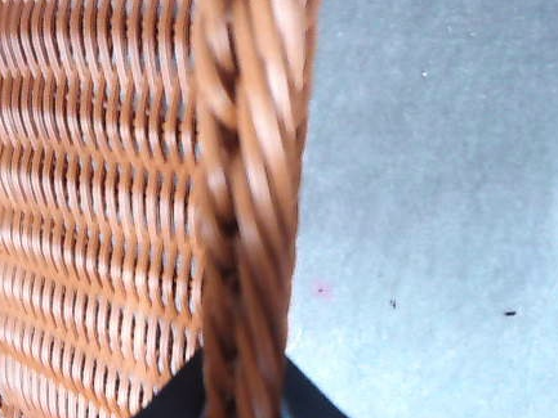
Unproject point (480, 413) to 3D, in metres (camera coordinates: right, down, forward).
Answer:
(0.101, 0.103, 0.295)

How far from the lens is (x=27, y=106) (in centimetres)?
20.0

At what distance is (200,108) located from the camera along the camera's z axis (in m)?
0.094

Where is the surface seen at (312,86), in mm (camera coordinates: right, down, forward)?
(17, -63, 303)

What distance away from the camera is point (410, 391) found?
0.302 metres

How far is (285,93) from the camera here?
0.287 ft

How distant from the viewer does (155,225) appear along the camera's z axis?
0.566ft

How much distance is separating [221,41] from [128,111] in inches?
3.67

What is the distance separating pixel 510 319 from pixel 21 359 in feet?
0.733

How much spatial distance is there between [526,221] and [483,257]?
0.025m

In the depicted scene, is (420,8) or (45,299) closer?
(45,299)

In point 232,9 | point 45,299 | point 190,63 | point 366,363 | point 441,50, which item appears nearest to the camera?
point 232,9

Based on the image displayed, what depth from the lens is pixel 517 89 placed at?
27.9cm

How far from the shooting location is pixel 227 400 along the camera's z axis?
0.095 meters

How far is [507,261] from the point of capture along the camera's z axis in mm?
287

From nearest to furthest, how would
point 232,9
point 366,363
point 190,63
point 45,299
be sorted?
point 232,9 < point 190,63 < point 45,299 < point 366,363

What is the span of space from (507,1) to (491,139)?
0.203 ft

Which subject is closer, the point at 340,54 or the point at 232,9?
the point at 232,9

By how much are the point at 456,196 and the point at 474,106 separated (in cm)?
4.3

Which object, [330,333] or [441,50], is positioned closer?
[441,50]

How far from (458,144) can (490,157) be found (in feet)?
0.052

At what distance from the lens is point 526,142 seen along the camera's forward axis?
28.0cm

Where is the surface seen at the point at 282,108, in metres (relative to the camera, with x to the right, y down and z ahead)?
(0.001, -0.015, 0.088)
